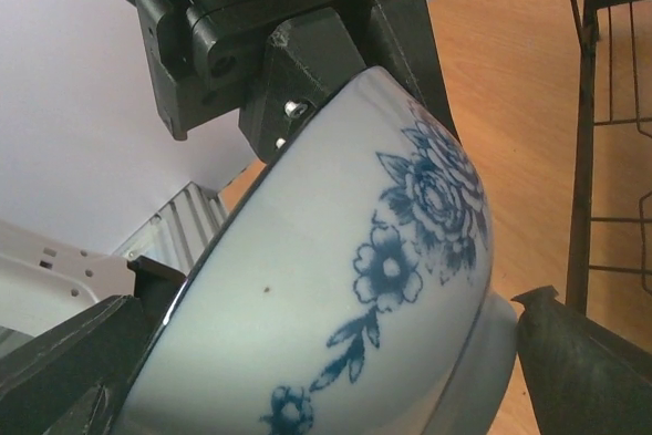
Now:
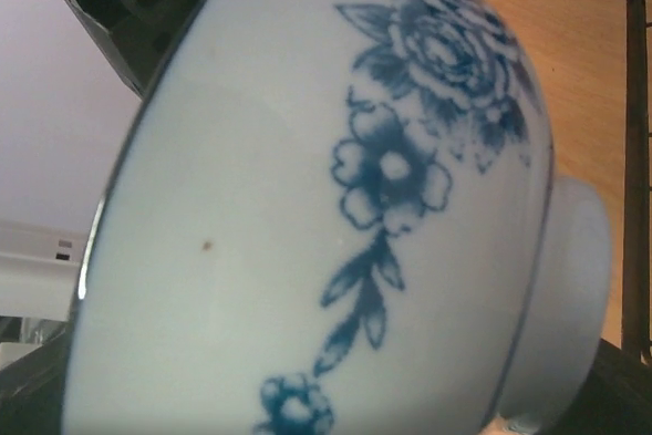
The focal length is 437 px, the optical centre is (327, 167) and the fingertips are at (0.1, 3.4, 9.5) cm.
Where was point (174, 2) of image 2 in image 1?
[234, 77]
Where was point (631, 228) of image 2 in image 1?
[571, 301]
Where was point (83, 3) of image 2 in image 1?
[163, 57]
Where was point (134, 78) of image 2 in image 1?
[176, 118]
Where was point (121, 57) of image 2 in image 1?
[175, 102]
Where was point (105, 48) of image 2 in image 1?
[162, 90]
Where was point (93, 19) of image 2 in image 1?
[166, 70]
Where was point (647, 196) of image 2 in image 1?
[586, 274]
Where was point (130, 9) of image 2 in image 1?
[200, 74]
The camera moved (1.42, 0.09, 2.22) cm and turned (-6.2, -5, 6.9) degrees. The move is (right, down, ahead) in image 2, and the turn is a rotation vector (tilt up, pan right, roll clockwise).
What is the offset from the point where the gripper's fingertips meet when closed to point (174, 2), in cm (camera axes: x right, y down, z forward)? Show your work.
Match in image 1: (234, 77)
Lens distortion: small
Without the rotation = (234, 77) rotated by (6.2, 5, -6.9) degrees = (258, 38)
Parallax in x = 258 - 174 = 84 px
Pixels from centre = 258 - 327 = -69 px
Depth = (focal length × move right - pixels from centre × move ahead) / parallax = (437 × 1.42 - (-69) × 2.22) / 84 = (620.54 - (-153.18)) / 84 = 773.72 / 84 = 9.2 cm
Right of the camera = (x - centre x) × depth / focal length = (174 - 327) × 9.2 / 437 = -3.2 cm
Down from the camera = (y - centre y) × depth / focal length = (2 - 167) × 9.2 / 437 = -3.5 cm
Offset = (right, down, depth) - fingertips = (-3.2, -3.5, 9.2) - (0.1, 3.4, 9.5) = (-3.3, -6.9, -0.3) cm
Would closing now pinch that exact spot? no
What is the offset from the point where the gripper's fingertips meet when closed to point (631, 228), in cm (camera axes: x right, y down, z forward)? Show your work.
Match in image 1: (571, 301)
Lens distortion: small
Without the rotation = (571, 301) rotated by (6.2, 5, -6.9) degrees = (629, 224)
Parallax in y = 224 - 228 = -4 px, too small to triangulate
Depth by eye ≈ 23.5 cm
Right of the camera ≈ 16.6 cm
Down from the camera ≈ 3.3 cm
Offset = (right, down, depth) - fingertips = (16.6, 3.3, 23.5) - (0.1, 3.4, 9.5) = (16.5, -0.1, 14.0) cm
Would closing now pinch that exact spot? no
